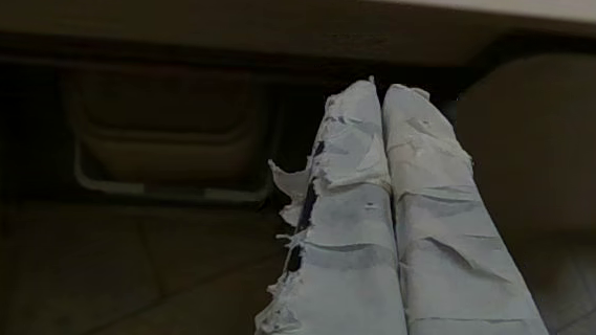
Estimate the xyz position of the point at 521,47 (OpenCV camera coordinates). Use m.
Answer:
(0.116, -0.062, 0.349)

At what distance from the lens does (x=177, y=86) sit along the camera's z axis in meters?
0.804

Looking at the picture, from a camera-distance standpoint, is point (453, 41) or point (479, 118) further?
point (479, 118)

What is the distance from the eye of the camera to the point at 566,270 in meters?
1.254

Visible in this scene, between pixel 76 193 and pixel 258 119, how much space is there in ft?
1.239

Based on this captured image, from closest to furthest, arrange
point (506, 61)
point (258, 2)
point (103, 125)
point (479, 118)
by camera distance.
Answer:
point (258, 2)
point (506, 61)
point (479, 118)
point (103, 125)

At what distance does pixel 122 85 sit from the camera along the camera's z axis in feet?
2.624

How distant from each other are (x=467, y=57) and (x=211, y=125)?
473mm

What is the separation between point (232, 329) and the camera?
3.729 feet

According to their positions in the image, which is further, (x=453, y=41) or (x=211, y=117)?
(x=211, y=117)

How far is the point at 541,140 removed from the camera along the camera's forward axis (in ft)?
1.726

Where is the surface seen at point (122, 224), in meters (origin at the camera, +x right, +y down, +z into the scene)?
(-0.289, 0.094, 1.140)

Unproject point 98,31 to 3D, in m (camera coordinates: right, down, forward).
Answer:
(-0.098, -0.067, 0.338)

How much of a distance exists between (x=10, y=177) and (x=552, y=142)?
735 millimetres

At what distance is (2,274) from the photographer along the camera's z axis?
3.306 ft

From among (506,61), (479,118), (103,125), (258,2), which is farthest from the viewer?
(103,125)

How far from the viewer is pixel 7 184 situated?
95.6 centimetres

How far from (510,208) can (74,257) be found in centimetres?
68.6

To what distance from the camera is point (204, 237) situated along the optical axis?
1159 mm

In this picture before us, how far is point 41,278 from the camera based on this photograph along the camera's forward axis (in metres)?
1.101

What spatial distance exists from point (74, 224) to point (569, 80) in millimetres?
916

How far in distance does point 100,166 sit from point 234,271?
1.152ft

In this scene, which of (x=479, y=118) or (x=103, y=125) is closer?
(x=479, y=118)
